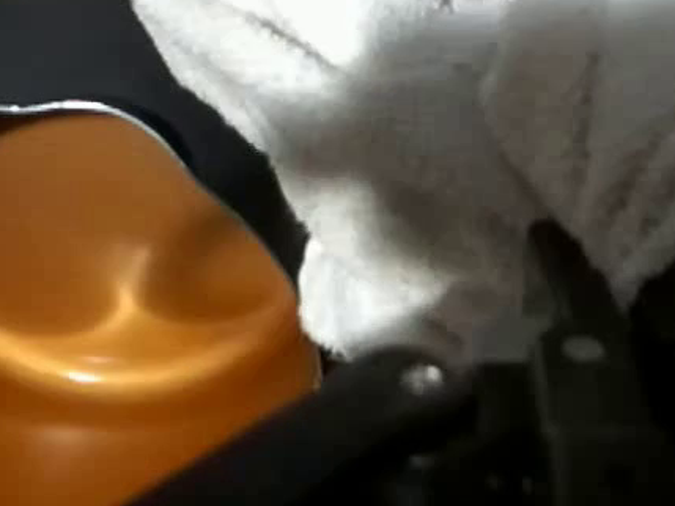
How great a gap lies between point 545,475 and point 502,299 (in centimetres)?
6.9

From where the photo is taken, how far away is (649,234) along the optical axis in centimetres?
15.1

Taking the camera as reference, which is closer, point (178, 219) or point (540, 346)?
point (540, 346)

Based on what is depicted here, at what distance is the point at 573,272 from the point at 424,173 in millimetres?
29

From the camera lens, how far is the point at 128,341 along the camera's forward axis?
0.569 meters

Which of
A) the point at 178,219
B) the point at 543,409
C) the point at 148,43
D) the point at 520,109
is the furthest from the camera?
the point at 178,219

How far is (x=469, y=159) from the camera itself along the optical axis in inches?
6.44

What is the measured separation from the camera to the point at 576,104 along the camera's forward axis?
0.154m

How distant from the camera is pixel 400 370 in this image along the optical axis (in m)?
0.120

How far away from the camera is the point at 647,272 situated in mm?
148

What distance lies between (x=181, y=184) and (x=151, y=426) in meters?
0.119

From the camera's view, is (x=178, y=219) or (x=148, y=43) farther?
(x=178, y=219)

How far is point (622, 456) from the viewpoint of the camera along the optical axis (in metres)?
0.100

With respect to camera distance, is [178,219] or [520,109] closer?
[520,109]

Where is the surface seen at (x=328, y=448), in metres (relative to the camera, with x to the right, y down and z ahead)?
(-0.001, 0.018, 0.110)

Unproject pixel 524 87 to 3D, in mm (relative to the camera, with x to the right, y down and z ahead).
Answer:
(26, -23, 155)

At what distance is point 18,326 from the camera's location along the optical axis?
0.566 meters

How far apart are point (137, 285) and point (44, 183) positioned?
0.067m

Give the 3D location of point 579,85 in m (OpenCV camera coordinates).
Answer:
(0.033, -0.023, 0.154)

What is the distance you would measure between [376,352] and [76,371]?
468 mm

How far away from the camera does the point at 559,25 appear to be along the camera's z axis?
15.3 centimetres

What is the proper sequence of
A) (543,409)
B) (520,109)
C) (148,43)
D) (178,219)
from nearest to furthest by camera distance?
(543,409) → (520,109) → (148,43) → (178,219)

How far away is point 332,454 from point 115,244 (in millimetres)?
454
